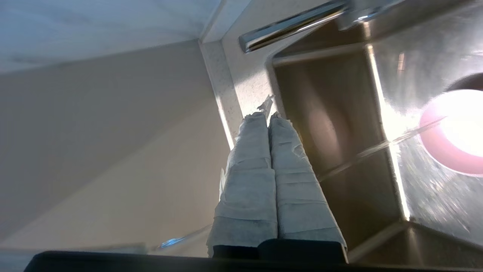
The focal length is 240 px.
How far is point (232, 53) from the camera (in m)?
0.522
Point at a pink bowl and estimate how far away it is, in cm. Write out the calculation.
Location: (452, 132)
Edge pixels: (450, 90), (450, 169)
Span in pixels = 169 − 90 = 79 px
Real span ≈ 11.5 cm
Depth = focal length × real span / span in pixels = 240 × 11.5 / 79 = 34.9 cm
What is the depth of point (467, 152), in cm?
33.8
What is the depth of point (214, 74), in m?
0.561
